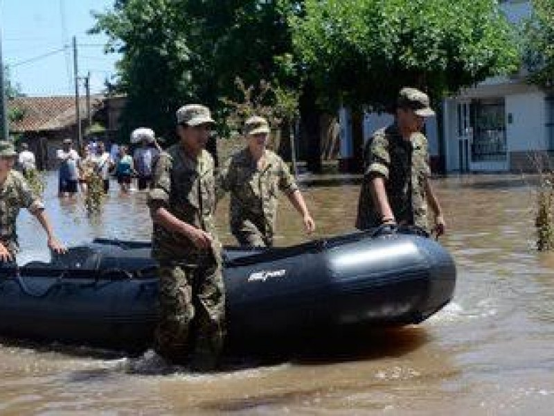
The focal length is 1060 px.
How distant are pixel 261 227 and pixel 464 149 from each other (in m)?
24.3

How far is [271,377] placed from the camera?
6691 mm

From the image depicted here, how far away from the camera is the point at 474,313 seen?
8.37m

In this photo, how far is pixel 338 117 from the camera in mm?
37906

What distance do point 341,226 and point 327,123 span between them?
33.5m

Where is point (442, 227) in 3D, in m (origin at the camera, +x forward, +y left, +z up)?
(7.68, -1.20, -0.14)

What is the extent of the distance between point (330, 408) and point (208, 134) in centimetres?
196

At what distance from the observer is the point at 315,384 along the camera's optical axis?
6.41 metres

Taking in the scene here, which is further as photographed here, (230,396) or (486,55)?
(486,55)

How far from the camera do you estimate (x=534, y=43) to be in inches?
1000

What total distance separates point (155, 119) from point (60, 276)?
115ft

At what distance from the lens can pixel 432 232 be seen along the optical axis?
7.97 metres

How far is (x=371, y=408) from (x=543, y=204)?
5814mm

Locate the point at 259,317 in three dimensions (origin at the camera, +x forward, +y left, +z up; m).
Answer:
(6.81, 0.11, -0.70)

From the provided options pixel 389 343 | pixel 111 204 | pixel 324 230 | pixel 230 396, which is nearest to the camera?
pixel 230 396

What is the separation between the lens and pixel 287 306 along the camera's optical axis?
6.74 m

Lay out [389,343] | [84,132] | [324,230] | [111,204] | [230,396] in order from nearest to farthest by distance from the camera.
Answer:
[230,396], [389,343], [324,230], [111,204], [84,132]

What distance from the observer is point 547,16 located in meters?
23.4

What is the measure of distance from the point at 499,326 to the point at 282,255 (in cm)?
187

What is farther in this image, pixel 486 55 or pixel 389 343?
pixel 486 55

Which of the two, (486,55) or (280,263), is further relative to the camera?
(486,55)

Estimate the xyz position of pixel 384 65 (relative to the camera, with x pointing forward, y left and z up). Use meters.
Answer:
(25.06, -2.54, 3.35)

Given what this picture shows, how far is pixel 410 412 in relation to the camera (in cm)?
559
